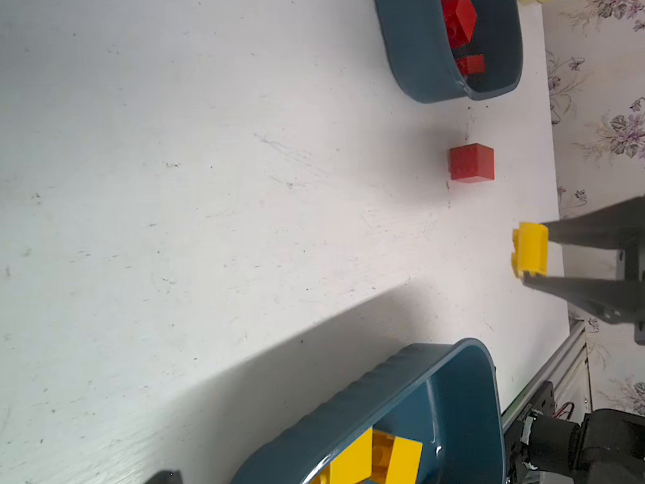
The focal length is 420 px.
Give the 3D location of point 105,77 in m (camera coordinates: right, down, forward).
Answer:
(-0.101, -0.073, 0.221)

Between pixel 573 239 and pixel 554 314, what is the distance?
0.428 metres

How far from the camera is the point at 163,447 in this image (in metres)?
0.231

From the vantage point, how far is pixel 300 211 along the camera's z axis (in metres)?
0.294

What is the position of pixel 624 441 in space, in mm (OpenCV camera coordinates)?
(339, 210, 416)

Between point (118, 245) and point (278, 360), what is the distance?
0.374 feet

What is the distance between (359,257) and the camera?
12.97 inches

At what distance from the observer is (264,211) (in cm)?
27.5

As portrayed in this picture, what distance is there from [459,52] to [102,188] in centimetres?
35.5

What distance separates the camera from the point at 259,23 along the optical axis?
278 millimetres

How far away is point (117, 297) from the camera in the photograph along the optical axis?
0.220m

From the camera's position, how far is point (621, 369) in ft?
2.307

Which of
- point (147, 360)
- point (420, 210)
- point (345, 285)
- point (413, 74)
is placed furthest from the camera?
point (420, 210)

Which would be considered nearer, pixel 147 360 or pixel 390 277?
pixel 147 360

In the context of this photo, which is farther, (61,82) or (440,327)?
(440,327)

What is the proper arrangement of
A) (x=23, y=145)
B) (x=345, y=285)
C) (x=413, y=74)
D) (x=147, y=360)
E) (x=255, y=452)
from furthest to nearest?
(x=413, y=74)
(x=345, y=285)
(x=255, y=452)
(x=147, y=360)
(x=23, y=145)

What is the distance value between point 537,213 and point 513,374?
22.7 centimetres

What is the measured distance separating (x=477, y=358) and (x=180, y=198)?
0.252 metres

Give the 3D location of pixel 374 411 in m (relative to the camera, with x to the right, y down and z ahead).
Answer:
(0.032, 0.094, 0.244)

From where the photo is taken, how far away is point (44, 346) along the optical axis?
201 mm

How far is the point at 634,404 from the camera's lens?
0.697 metres

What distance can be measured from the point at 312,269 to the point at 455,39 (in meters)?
0.262

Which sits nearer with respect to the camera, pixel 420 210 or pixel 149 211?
pixel 149 211
